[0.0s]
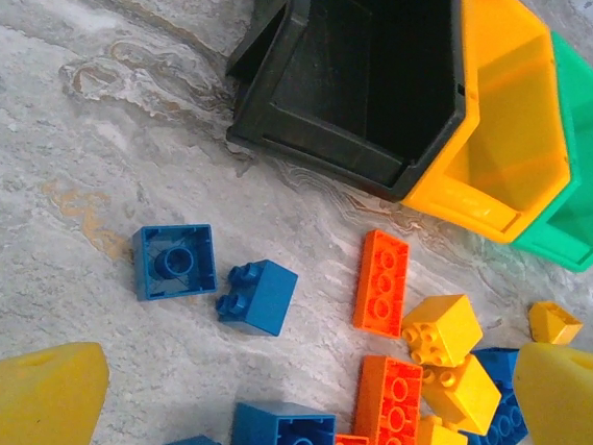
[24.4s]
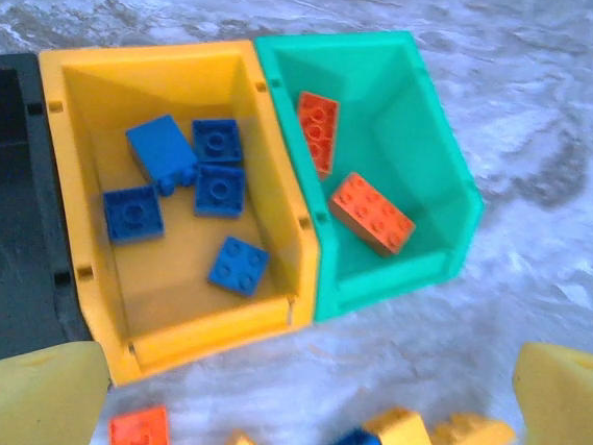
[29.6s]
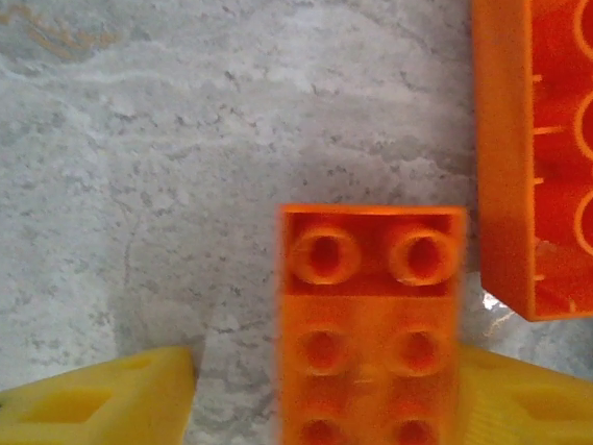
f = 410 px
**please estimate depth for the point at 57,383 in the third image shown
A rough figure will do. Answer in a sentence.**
The camera is separated from the point at 57,383 in the third image shown by 7 cm.

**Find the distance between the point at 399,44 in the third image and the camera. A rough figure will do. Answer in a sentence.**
The distance from the camera to the point at 399,44 in the third image is 8 cm.

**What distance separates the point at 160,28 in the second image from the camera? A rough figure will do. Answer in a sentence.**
The point at 160,28 in the second image has a depth from the camera of 33 cm.

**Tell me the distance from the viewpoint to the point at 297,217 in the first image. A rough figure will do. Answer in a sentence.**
Along the camera's viewing axis, the point at 297,217 in the first image is 25 cm out.

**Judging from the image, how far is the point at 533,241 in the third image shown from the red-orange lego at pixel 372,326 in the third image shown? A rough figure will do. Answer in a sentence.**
The point at 533,241 in the third image shown and the red-orange lego at pixel 372,326 in the third image shown sit about 3 cm from each other.

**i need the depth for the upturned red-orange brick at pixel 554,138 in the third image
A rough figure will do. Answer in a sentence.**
The estimated depth of the upturned red-orange brick at pixel 554,138 in the third image from the camera is 7 cm.

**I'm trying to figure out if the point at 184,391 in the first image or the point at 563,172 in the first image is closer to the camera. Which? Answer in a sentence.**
Of the two, the point at 184,391 in the first image and the point at 563,172 in the first image, the one nearest the camera is the point at 184,391 in the first image.

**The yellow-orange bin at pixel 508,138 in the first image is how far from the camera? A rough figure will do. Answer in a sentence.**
The yellow-orange bin at pixel 508,138 in the first image is at a depth of 33 cm.

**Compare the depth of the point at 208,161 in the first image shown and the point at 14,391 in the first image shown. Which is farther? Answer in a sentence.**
From the camera's viewpoint, the farther of the point at 208,161 in the first image shown and the point at 14,391 in the first image shown is the point at 208,161 in the first image shown.

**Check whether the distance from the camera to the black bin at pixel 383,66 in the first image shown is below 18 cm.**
no

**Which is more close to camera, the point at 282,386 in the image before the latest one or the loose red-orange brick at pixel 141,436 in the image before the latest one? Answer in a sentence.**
In the comparison between the point at 282,386 in the image before the latest one and the loose red-orange brick at pixel 141,436 in the image before the latest one, the closer to the camera is the loose red-orange brick at pixel 141,436 in the image before the latest one.

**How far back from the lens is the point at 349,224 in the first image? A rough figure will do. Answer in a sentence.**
The camera is separated from the point at 349,224 in the first image by 27 cm.

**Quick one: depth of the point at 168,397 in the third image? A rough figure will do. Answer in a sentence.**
The point at 168,397 in the third image appears at a camera distance of 8 cm.

